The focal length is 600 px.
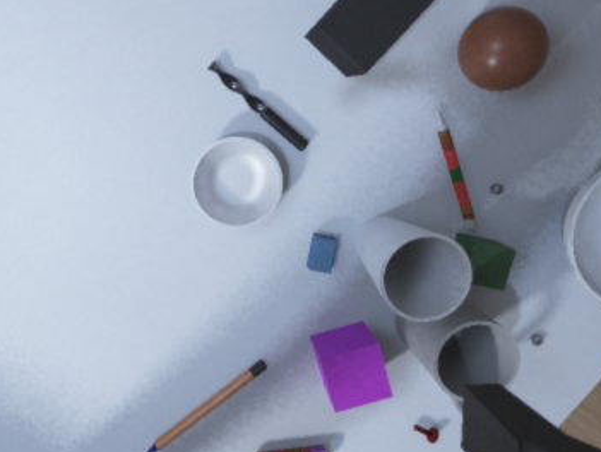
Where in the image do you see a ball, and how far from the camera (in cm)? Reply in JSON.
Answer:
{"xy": [504, 48], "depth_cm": 47.1}

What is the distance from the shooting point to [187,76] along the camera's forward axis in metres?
0.50

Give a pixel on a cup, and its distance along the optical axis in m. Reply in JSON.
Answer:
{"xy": [415, 269], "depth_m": 0.523}

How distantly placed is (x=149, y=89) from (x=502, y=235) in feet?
1.12

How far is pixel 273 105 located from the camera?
51.5cm

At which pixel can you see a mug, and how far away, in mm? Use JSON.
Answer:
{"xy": [463, 350], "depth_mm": 565}

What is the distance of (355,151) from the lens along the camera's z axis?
1.754 feet

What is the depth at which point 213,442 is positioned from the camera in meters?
0.57

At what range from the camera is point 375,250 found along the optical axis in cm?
47.0

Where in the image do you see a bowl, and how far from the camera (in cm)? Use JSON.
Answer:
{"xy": [235, 182], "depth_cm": 51.9}

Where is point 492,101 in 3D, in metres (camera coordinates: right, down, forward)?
(0.164, -0.109, 0.545)

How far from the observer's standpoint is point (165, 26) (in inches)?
19.13

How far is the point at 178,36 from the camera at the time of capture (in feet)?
1.61

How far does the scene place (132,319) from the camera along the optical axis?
0.54 metres

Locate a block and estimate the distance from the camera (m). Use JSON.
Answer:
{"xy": [322, 252], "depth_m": 0.530}

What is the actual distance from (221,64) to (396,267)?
234 mm

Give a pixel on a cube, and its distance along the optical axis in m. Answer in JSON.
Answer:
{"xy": [351, 367], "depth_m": 0.521}

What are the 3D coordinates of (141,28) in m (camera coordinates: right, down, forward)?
(-0.134, -0.167, 0.483)
